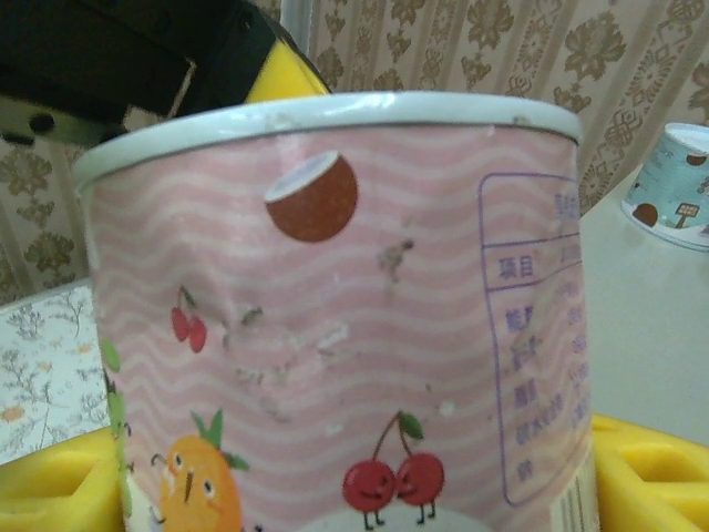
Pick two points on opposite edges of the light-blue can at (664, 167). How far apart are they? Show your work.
True size ≈ 7.8 cm
Opposite edges: (664, 126), (664, 239)
Apparent size = 239 - 126 = 113 px
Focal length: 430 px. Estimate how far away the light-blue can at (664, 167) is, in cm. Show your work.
Distance from the camera = focal length × true size / apparent size = 430 × 7.8 / 113 = 29.7 cm
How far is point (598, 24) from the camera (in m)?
0.49
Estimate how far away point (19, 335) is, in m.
0.57
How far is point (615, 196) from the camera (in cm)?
34.9
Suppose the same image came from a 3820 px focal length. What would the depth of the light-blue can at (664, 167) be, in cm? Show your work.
Distance from the camera = focal length × true size / apparent size = 3820 × 7.8 / 113 = 263.7 cm
